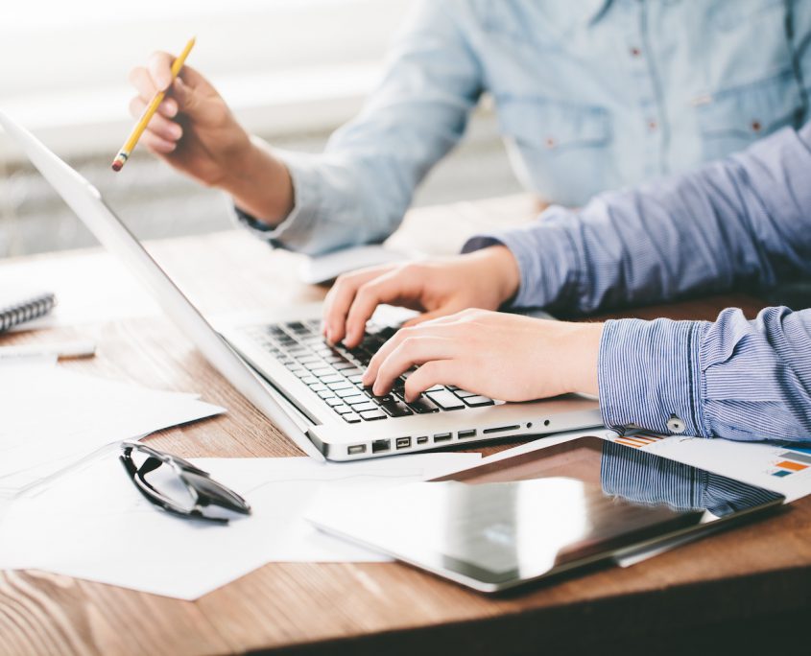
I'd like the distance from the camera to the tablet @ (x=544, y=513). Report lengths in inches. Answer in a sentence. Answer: The tablet @ (x=544, y=513) has a depth from the camera of 35.7 in.
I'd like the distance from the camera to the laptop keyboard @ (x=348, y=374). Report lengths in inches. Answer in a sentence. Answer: The laptop keyboard @ (x=348, y=374) has a depth from the camera of 44.6 in.
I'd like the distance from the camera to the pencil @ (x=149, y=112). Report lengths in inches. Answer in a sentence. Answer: The pencil @ (x=149, y=112) has a depth from the camera of 50.4 in.
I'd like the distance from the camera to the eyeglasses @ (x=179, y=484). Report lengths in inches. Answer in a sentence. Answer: The eyeglasses @ (x=179, y=484) has a depth from the camera of 38.3 in.
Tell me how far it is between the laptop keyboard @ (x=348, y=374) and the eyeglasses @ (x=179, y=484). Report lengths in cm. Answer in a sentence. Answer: Measured in 3D, the distance from the laptop keyboard @ (x=348, y=374) to the eyeglasses @ (x=179, y=484) is 20.3 cm.
